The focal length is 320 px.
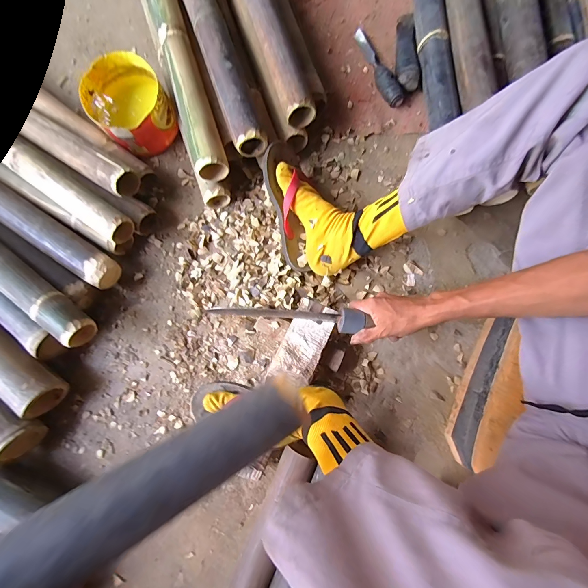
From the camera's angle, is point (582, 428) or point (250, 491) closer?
point (582, 428)

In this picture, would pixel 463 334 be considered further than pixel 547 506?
Yes

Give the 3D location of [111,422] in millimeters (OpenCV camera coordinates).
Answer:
(-327, 231, 566)

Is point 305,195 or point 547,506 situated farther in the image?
point 305,195

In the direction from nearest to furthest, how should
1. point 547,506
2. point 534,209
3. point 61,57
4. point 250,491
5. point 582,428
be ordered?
point 547,506 → point 582,428 → point 534,209 → point 250,491 → point 61,57

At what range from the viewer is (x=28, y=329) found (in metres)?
0.520

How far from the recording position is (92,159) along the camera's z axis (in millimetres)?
544

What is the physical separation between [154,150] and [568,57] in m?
0.658

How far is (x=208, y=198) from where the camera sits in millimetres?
586

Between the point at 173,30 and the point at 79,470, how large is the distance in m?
0.805

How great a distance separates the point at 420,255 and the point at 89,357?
65.1 centimetres

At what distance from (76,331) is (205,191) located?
0.321 meters

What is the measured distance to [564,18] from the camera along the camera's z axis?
1.907 ft

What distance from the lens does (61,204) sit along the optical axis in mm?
551

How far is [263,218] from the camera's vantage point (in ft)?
2.045

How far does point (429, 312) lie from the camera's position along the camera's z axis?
1.422ft

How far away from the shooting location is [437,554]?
7.05 inches

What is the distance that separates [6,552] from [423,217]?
0.546m

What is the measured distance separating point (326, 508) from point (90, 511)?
0.553ft

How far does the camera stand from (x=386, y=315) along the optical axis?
0.460m

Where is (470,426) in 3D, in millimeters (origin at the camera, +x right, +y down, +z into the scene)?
(273, 205, 488)

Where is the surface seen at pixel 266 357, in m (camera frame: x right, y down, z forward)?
(-0.050, 0.118, 0.585)

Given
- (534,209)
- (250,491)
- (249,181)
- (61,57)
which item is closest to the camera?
(534,209)
